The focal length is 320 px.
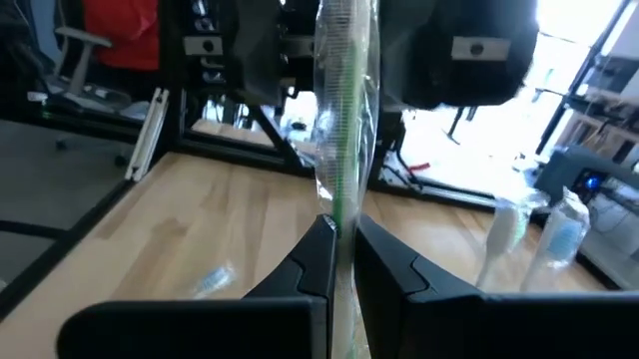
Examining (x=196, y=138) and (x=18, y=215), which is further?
(x=18, y=215)

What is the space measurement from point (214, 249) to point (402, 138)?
1.195ft

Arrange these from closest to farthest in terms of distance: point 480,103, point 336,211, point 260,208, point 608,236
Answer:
point 336,211, point 480,103, point 260,208, point 608,236

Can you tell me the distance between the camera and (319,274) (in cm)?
6.6

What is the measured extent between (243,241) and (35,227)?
147.4cm

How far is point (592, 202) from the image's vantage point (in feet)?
9.732

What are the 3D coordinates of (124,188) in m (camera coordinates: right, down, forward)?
(-0.261, 0.017, 0.437)

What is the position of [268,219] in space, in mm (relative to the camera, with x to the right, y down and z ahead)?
(-69, 61, 455)

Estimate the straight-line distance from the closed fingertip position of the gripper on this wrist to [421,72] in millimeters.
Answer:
100

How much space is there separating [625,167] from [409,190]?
3.335 metres

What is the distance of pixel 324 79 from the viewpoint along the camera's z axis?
10.9cm

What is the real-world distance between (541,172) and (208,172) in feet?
11.796

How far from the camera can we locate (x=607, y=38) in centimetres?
352.2

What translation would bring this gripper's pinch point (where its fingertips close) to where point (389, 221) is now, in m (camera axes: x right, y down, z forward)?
(0.106, 0.055, 0.418)

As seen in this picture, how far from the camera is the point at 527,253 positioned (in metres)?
0.538

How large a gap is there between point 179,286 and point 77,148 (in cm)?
217.4

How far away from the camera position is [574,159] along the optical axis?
9.375 feet

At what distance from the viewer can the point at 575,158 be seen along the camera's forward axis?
286.1 centimetres

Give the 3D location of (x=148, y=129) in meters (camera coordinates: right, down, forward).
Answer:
(-0.256, -0.071, 0.490)

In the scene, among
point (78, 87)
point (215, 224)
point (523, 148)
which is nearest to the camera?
point (215, 224)

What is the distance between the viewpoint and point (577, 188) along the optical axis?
2833mm

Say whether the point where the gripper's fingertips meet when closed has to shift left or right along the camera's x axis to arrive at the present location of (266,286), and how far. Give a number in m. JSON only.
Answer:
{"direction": "left", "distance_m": 0.020}

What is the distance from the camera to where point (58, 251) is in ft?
1.058

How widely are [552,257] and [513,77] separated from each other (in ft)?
0.419

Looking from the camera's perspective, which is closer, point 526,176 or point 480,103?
point 480,103

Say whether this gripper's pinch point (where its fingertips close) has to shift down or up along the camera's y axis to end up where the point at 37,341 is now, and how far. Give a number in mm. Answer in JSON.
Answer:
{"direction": "down", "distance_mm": 108}

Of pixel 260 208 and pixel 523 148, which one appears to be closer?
pixel 260 208
